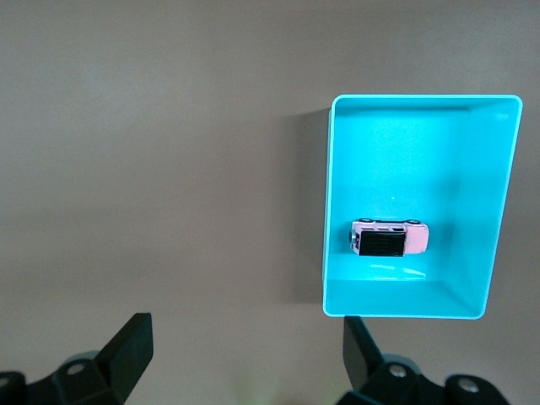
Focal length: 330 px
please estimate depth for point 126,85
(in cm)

52.6 cm

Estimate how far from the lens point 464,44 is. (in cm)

49.2 cm

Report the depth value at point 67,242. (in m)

0.595 m

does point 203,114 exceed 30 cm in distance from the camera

Yes

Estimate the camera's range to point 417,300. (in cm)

51.6 cm

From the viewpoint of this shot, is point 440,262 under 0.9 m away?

Yes

